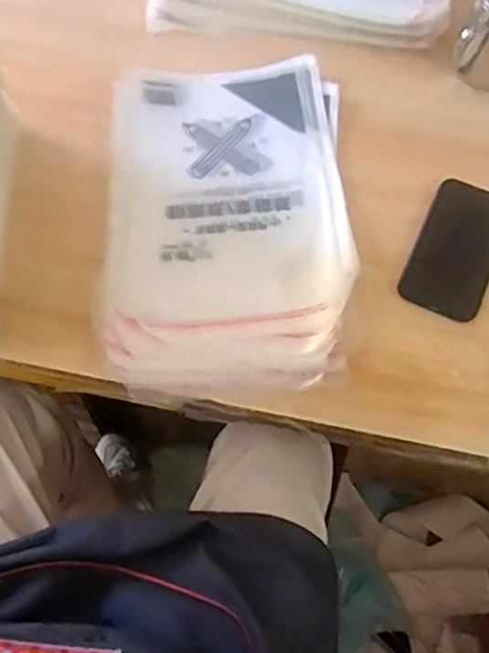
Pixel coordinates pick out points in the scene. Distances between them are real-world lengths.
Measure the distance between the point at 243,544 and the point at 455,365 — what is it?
253mm

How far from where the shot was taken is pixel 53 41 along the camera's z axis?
698 mm

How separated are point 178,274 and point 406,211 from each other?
24.1cm

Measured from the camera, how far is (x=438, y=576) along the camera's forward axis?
3.805ft

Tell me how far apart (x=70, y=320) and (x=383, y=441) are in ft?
1.004

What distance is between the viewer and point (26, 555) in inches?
20.72

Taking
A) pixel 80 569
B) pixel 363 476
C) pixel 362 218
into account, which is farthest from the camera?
pixel 363 476

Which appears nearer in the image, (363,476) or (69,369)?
(69,369)

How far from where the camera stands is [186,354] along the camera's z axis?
0.565 metres

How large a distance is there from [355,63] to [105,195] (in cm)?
31.8

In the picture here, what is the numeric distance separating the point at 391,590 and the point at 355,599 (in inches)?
2.64

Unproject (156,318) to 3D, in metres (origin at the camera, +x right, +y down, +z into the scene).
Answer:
(-0.081, -0.006, 0.570)

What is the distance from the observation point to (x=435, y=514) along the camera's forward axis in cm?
121.3

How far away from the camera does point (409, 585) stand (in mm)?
1175

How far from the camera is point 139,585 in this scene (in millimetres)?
551

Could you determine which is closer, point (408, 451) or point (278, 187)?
point (408, 451)

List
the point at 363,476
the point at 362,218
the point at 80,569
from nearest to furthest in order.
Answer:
the point at 80,569 < the point at 362,218 < the point at 363,476

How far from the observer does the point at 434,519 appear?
1.209m

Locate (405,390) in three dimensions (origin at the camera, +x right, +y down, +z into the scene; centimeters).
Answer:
(14.4, 5.9, 57.2)

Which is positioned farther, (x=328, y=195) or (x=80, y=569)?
(x=328, y=195)

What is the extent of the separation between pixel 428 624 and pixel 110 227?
947 mm

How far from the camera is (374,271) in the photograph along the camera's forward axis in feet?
2.035

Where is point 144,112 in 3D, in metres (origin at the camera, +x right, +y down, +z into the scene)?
(-0.106, -0.225, 0.668)
